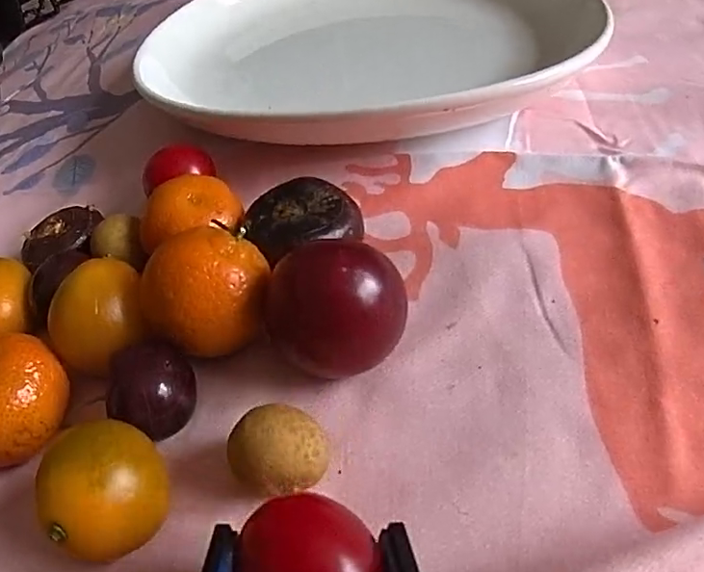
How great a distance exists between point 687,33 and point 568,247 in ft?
0.773

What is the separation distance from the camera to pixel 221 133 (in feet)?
0.799

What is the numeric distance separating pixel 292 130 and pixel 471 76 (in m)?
0.107

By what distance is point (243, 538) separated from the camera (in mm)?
106

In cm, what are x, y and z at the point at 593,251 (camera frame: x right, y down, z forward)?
(8.3, -1.4, 19.2)

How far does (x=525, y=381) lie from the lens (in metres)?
0.162

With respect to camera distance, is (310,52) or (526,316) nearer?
(526,316)

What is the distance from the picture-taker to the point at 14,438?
0.152 meters

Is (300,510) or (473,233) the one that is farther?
(473,233)

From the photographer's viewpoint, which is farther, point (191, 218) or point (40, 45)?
point (40, 45)

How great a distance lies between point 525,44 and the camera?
0.979 ft

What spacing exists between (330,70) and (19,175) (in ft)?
0.604

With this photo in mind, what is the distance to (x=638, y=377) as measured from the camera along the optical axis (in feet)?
0.513

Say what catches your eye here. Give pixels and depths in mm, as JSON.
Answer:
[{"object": "red tomato", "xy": [311, 566], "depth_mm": 97}, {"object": "dark red plum", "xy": [338, 308], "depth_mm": 153}, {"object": "empty white plate", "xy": [371, 43], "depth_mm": 320}]

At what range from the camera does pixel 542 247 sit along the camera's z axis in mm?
197

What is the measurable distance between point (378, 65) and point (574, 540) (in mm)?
248

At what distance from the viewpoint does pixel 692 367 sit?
6.08 inches

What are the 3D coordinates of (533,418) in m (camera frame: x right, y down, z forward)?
(0.050, 0.035, 0.153)
